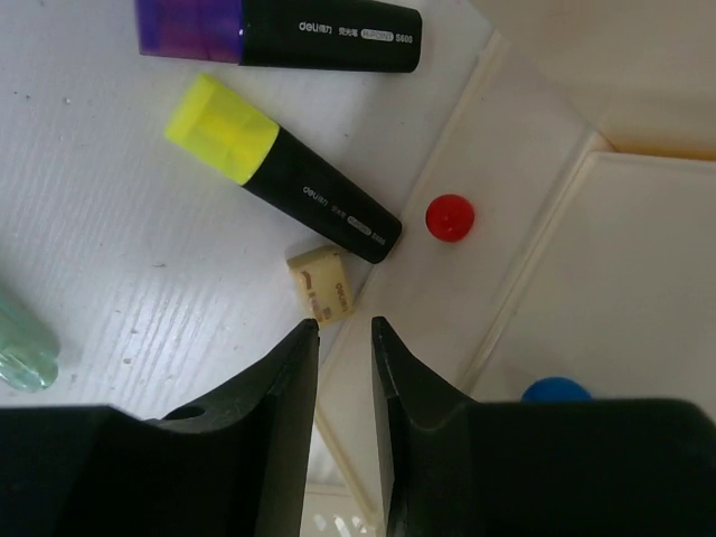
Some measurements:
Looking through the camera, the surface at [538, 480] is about 1.2 inches away.
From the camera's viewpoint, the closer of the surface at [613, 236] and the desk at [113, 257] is the surface at [613, 236].
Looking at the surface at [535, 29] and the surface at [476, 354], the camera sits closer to the surface at [476, 354].
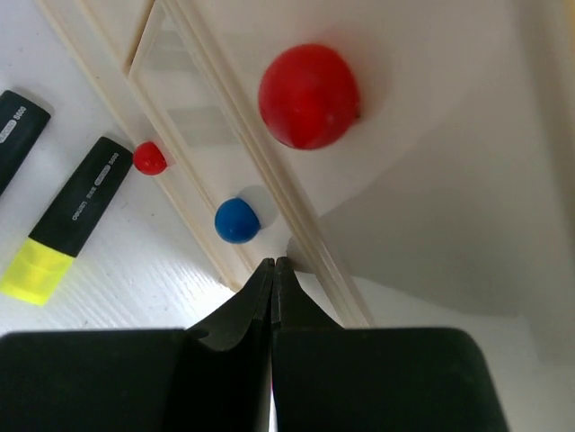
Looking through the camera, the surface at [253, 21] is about 2.9 inches away.
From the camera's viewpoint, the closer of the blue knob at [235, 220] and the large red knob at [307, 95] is the large red knob.
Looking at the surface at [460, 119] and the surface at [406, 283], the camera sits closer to the surface at [460, 119].
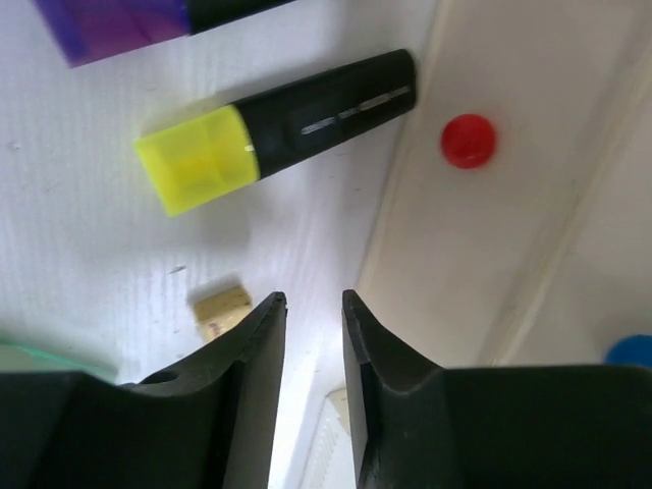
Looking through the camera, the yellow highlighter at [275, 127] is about 5.1 inches away.
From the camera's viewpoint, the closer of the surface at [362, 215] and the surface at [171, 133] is the surface at [171, 133].
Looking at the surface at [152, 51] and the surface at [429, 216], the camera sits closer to the surface at [152, 51].
